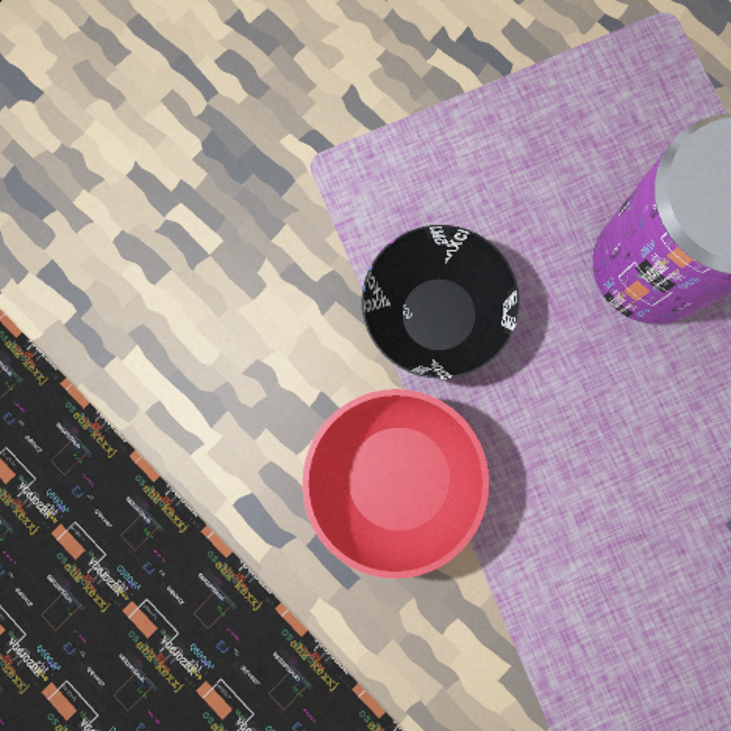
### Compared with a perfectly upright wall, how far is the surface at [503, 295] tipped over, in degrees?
29 degrees

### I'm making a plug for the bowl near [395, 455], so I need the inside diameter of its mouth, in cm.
8.9 centimeters

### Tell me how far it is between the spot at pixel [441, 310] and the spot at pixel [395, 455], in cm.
9.0 centimeters

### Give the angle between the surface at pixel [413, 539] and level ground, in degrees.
52 degrees

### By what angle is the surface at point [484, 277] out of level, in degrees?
58 degrees

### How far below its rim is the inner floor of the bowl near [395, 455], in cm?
4.2 centimeters

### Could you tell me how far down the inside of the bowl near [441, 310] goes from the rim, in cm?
3.4 centimeters

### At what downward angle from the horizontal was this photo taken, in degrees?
80 degrees

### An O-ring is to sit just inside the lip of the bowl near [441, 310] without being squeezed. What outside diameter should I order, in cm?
8.3 centimeters

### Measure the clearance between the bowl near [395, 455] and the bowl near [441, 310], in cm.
0.9 centimeters

